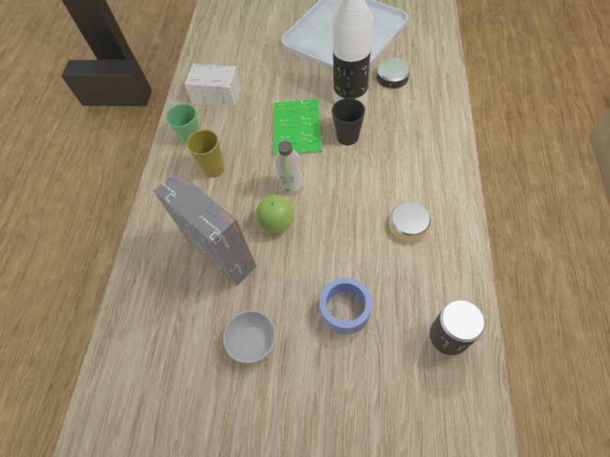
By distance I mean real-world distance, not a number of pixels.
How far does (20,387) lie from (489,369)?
1.665 metres

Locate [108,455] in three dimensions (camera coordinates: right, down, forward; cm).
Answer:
(-34.9, 40.3, 76.4)

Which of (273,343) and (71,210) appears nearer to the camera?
(273,343)

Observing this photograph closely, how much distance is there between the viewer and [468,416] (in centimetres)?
75.3

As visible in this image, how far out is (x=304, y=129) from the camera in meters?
1.080

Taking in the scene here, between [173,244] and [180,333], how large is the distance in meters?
0.208

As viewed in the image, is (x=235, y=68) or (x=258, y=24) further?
(x=258, y=24)

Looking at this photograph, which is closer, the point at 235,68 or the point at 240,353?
the point at 240,353

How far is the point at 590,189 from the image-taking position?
1.845 m

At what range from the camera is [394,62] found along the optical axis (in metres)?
1.136

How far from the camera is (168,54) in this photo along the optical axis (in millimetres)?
2462

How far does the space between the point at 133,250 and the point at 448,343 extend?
683mm

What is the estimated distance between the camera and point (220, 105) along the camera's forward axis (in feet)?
3.782

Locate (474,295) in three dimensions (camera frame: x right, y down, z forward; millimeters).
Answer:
(338, 133, 856)

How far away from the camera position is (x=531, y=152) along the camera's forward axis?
195.7 centimetres

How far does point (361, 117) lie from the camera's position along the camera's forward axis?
97.7 cm

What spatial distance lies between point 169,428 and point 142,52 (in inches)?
90.86
